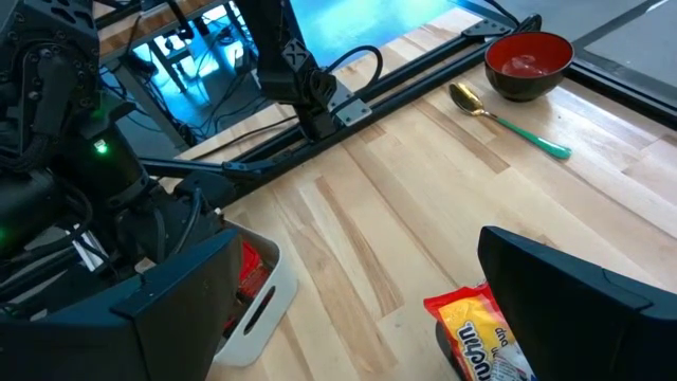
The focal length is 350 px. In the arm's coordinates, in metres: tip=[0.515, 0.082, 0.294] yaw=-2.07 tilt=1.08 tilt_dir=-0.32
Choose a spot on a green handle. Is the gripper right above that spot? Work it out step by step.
Green handle: at (561, 152)
Going straight down, the gripper lands: below the picture
Gap right in the picture: about 0.199 m
Gap up in the picture: about 0.267 m
Picture right, in the arm's axes = (cos(yaw), sin(yaw)) = (cos(-2.07), sin(-2.07)) = (-0.479, -0.878)
Picture up, in the arm's axes = (-sin(yaw), cos(yaw)) = (0.878, -0.479)
Move = gap right * picture right + gap up * picture up = 0.199 * (-0.479, -0.878) + 0.267 * (0.878, -0.479) = (0.139, -0.303) m
New position = tip + move = (0.515, 0.082) + (0.139, -0.303) = (0.654, -0.221) m
Length of the move = sqrt(0.139^2 + (-0.303)^2) = 0.333 m
Lined up (within 0.02 m)? 0.333 >= 0.02, so no
